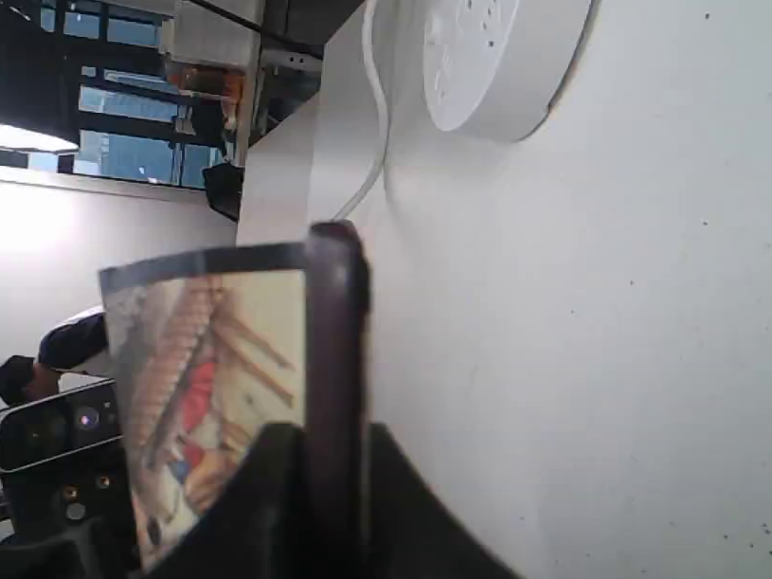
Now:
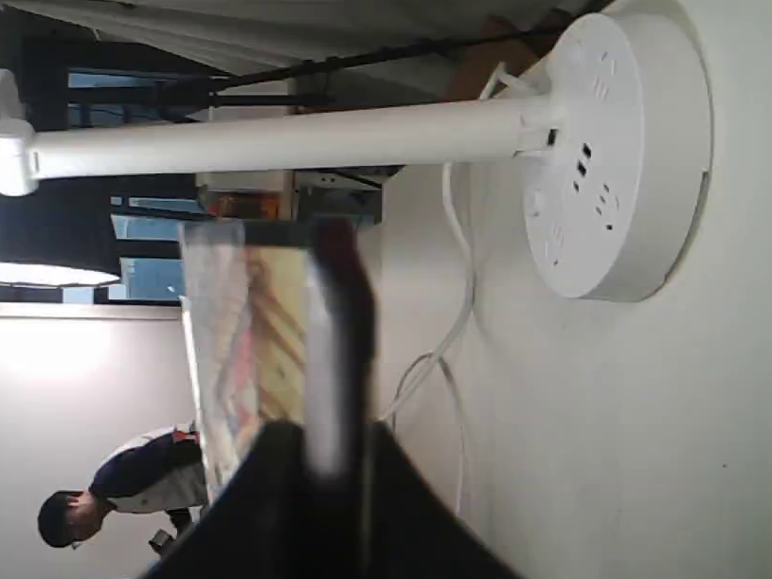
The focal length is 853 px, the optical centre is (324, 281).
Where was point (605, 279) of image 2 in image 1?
[482, 103]
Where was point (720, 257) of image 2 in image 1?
[602, 78]
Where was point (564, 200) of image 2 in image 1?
[457, 20]
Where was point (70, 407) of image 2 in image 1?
[22, 276]
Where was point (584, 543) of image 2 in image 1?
[446, 404]
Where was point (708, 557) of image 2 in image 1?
[546, 411]
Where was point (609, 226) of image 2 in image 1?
[491, 43]
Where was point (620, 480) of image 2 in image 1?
[483, 337]
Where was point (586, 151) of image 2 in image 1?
out of view
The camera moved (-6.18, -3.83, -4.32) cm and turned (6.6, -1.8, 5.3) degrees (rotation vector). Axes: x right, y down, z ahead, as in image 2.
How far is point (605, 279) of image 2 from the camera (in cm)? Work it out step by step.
Same point in image 1: (482, 103)
Lens distortion: small
With the camera's turn undone = (482, 103) rotated by (-6.6, 1.8, -5.3) degrees = (494, 188)
Disparity in x = 494 - 605 = -111 px
Pixels from centre = 494 - 324 = 170 px
Depth = (focal length * move right - pixels from centre * move ahead) / disparity = (853 * (-6.18) - 170 * (-4.32)) / (-111) = (-5271.54 - (-734.4)) / (-111) = -4537.14 / (-111) = 40.9 cm
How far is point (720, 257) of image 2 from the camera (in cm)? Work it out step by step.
Same point in image 1: (602, 78)
Lens distortion: small
With the camera's turn undone = (602, 78) rotated by (-6.6, 1.8, -5.3) degrees = (610, 152)
Disparity in x = 610 - 720 = -110 px
Pixels from centre = 610 - 324 = 286 px
Depth = (focal length * move right - pixels from centre * move ahead) / disparity = (853 * (-6.18) - 286 * (-4.32)) / (-110) = (-5271.54 - (-1235.52)) / (-110) = -4036.02 / (-110) = 36.7 cm
